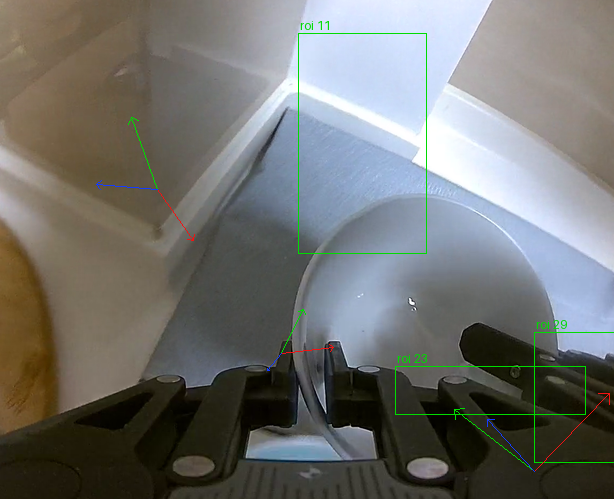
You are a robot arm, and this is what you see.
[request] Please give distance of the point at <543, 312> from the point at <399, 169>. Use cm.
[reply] 23.9 cm
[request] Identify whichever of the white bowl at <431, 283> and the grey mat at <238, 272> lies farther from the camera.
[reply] the grey mat
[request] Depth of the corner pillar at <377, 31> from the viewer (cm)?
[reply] 29.1 cm
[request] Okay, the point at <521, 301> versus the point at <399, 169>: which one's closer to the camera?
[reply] the point at <521, 301>
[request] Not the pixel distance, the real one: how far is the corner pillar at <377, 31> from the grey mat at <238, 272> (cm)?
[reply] 22.4 cm
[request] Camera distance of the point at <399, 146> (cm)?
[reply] 36.5 cm
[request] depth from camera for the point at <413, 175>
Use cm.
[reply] 37.0 cm
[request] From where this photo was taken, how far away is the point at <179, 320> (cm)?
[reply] 25.8 cm
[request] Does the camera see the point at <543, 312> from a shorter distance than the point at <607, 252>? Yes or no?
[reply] yes
